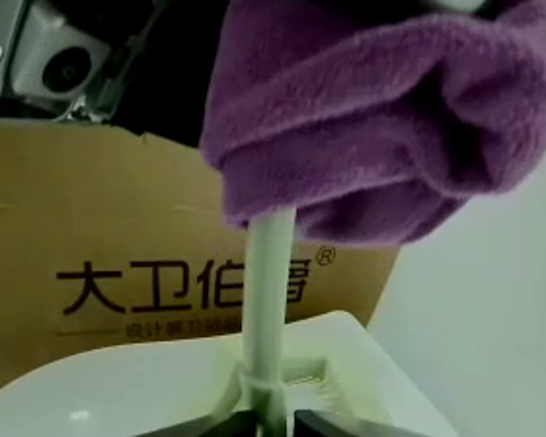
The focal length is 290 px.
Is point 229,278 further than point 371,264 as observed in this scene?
No

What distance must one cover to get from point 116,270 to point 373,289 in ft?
1.396

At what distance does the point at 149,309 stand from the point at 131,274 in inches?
2.30

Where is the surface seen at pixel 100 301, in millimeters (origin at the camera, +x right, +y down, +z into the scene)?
(-230, 104, 344)

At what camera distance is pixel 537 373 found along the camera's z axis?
198 mm

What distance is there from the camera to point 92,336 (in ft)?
1.148

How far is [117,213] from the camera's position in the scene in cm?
32.4

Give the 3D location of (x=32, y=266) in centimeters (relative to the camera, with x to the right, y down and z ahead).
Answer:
(-30.0, 4.9, 30.1)

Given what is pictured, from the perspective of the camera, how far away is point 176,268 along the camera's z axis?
1.209ft

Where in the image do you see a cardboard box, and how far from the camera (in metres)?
(34, 211), 0.288 metres

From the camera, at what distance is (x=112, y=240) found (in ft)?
1.083

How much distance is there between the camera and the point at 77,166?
0.293 meters

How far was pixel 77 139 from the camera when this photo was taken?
0.285 metres

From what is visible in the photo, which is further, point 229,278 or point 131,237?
point 229,278

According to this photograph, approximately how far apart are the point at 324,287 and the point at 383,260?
11.9 cm

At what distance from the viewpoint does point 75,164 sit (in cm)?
29.2

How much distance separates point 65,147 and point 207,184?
0.544 feet

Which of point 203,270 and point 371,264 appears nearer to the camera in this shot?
point 203,270
